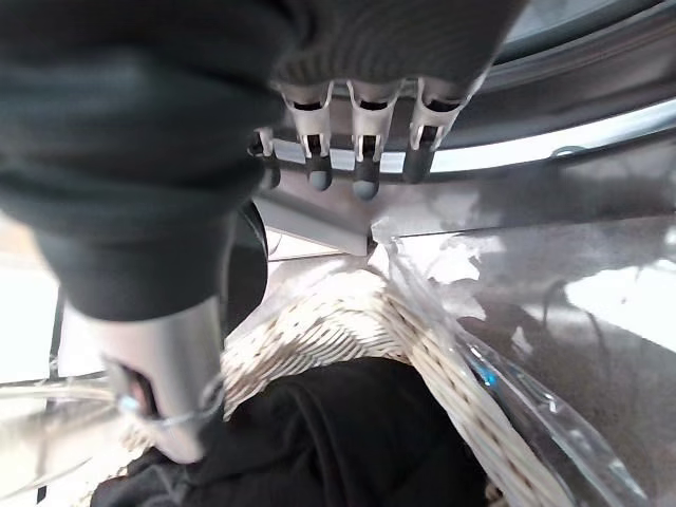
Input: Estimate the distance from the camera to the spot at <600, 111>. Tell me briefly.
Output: 19.1 centimetres.
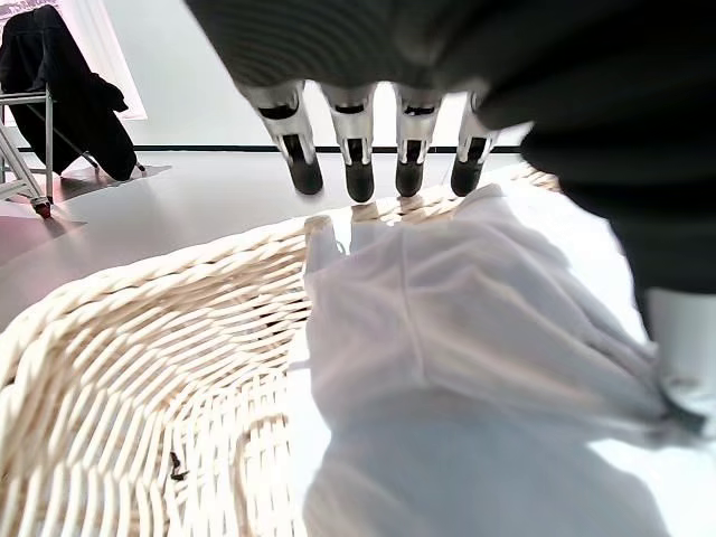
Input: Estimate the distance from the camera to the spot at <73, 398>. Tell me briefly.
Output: 13.3 centimetres.
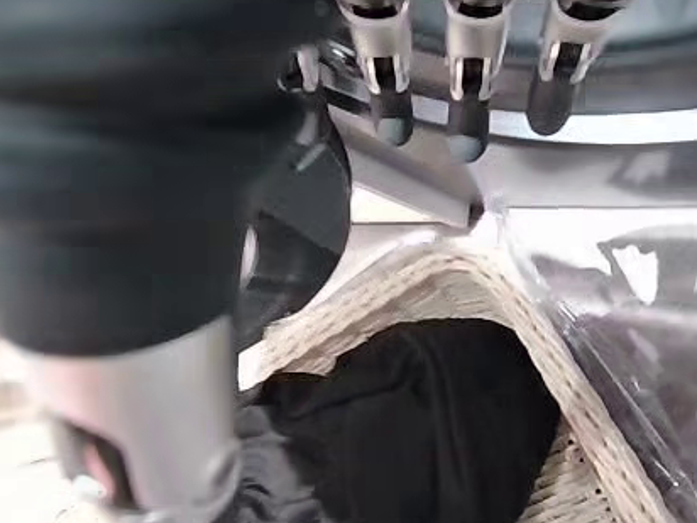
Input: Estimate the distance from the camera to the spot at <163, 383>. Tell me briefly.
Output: 6.7 centimetres.
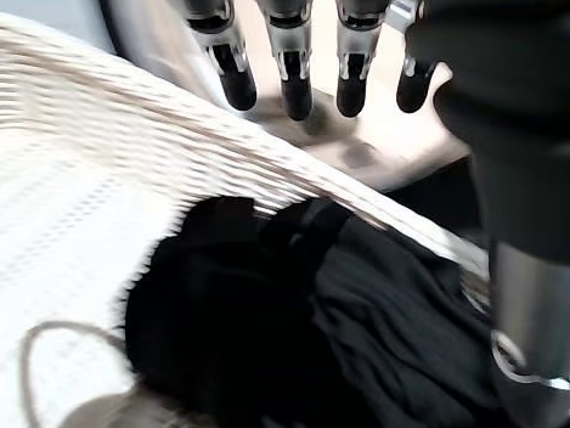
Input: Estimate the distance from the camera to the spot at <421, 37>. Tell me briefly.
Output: 6.2 centimetres.
